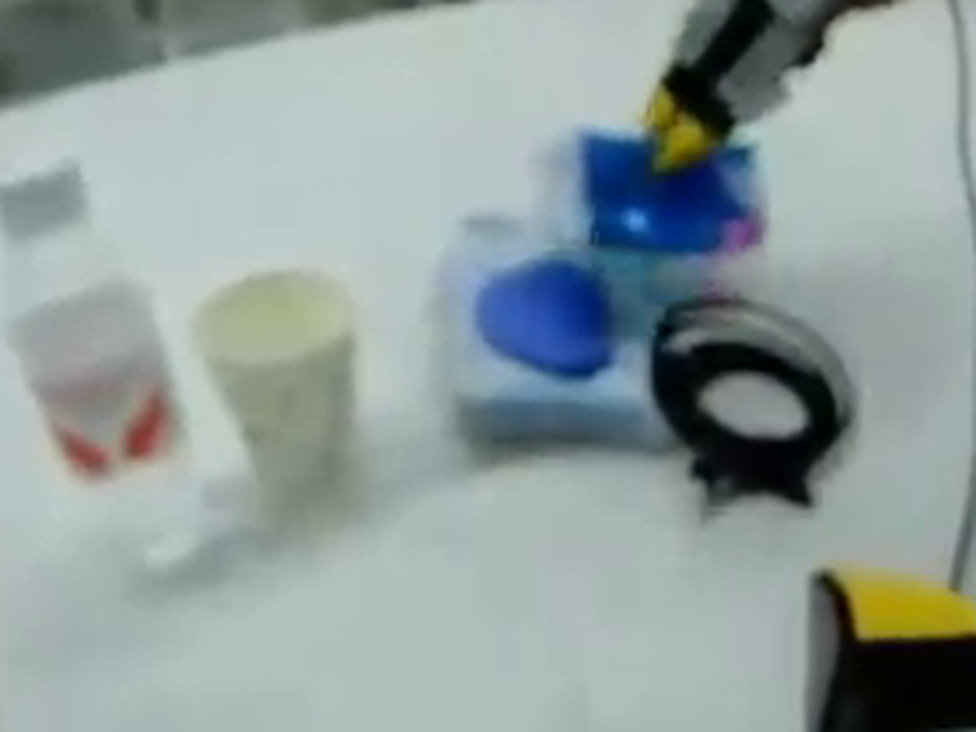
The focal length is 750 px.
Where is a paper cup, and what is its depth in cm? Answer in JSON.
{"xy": [274, 337], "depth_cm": 30.5}
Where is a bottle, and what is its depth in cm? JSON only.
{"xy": [78, 320], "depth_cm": 23.7}
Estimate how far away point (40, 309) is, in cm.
23.0
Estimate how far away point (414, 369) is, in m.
0.406
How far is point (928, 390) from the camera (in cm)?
33.2
